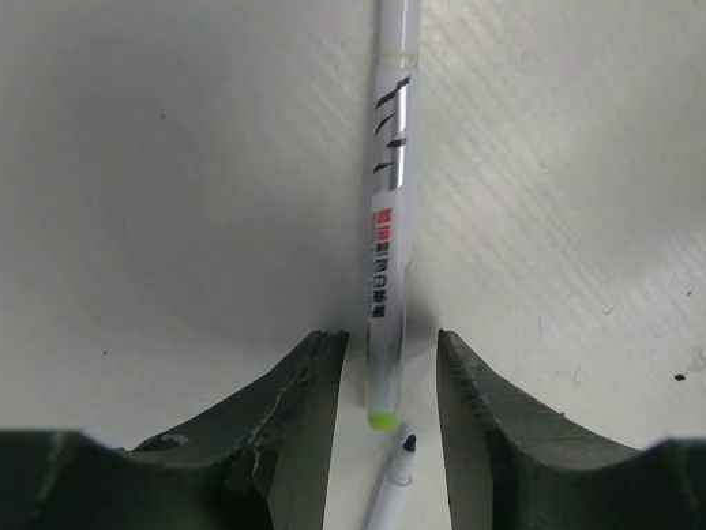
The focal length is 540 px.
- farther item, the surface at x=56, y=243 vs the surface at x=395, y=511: The surface at x=395, y=511.
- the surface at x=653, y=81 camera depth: 5.0 in.
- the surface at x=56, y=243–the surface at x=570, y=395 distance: 6.0 in.
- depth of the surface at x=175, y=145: 5.0 in.
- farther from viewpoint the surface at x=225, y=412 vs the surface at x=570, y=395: The surface at x=570, y=395.
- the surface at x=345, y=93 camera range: 4.9 in.
